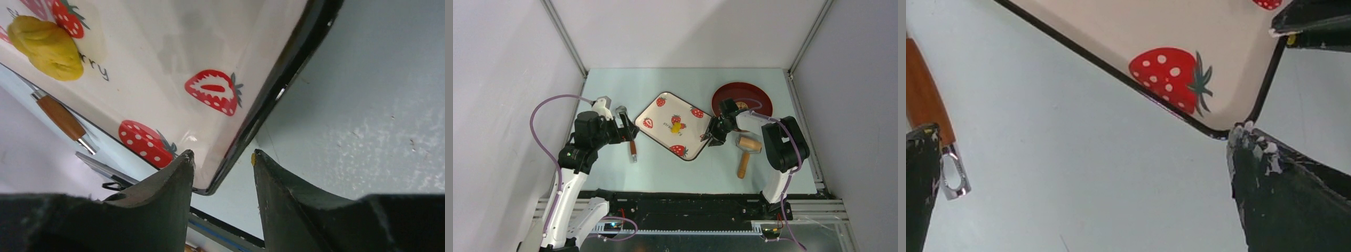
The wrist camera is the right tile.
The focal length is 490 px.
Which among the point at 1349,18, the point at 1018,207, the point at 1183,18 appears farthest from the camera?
the point at 1183,18

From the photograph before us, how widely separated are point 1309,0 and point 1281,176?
0.357 meters

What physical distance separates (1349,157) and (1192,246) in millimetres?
206

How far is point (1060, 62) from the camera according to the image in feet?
1.259

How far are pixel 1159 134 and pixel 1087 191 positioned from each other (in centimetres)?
7.9

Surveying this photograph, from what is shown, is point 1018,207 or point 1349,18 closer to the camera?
point 1018,207

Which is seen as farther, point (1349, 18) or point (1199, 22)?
point (1199, 22)

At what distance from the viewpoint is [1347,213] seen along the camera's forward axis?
0.087 m

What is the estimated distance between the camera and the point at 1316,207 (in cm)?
9.7

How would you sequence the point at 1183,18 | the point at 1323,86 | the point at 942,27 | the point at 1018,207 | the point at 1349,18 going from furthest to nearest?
1. the point at 1323,86
2. the point at 1183,18
3. the point at 1349,18
4. the point at 1018,207
5. the point at 942,27

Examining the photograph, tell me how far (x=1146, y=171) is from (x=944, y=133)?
170 mm

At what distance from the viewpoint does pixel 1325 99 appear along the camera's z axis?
51.3cm

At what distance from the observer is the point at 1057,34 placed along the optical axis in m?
0.382

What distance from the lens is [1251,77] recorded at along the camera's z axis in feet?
1.540

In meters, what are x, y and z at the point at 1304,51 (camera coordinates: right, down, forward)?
(0.175, -0.075, 0.503)

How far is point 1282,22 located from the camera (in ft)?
1.442

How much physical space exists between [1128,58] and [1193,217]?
5.79 inches

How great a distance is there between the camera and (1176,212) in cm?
43.2

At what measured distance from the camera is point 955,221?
0.348 m

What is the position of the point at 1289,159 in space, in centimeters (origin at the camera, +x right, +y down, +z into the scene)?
(3.5, 0.7, 11.3)

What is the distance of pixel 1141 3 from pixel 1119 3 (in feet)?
0.072

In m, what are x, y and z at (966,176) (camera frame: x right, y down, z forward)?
(-0.112, 0.035, 0.336)
